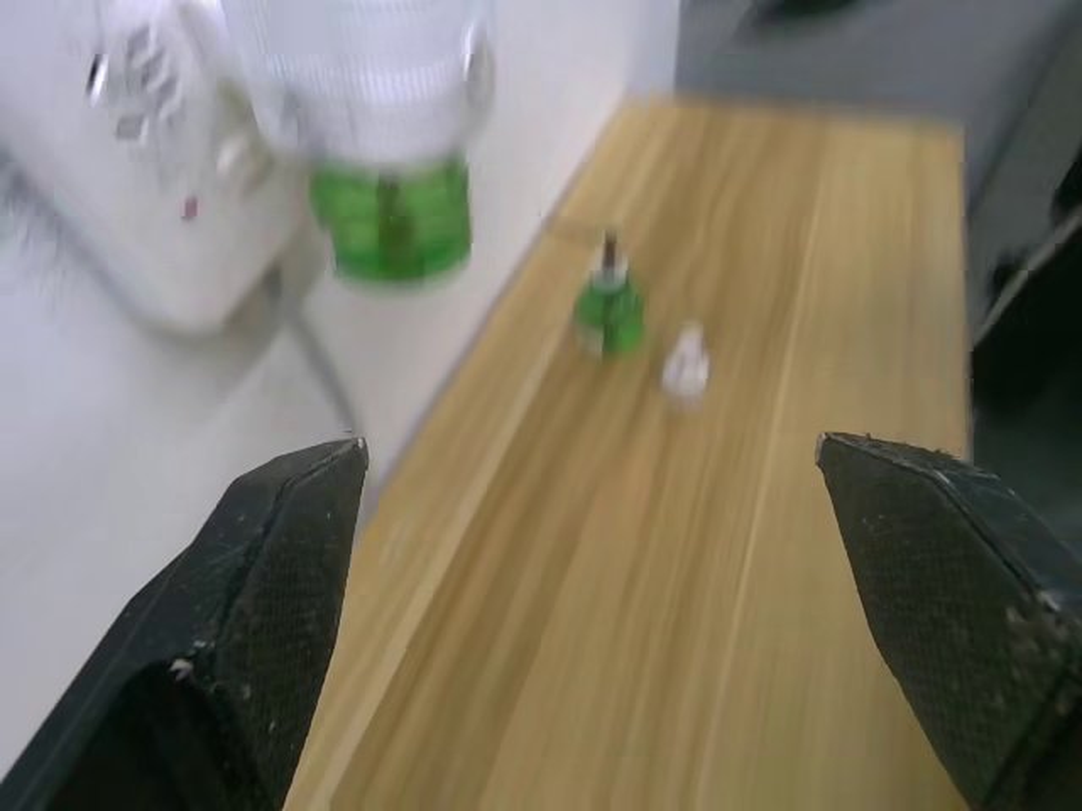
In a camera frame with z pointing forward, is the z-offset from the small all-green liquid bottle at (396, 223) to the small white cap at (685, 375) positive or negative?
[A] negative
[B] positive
[B] positive
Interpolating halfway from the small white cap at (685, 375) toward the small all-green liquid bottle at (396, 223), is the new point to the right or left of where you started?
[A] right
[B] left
[B] left
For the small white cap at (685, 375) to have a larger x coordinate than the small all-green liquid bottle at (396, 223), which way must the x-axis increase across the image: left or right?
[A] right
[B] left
[A] right
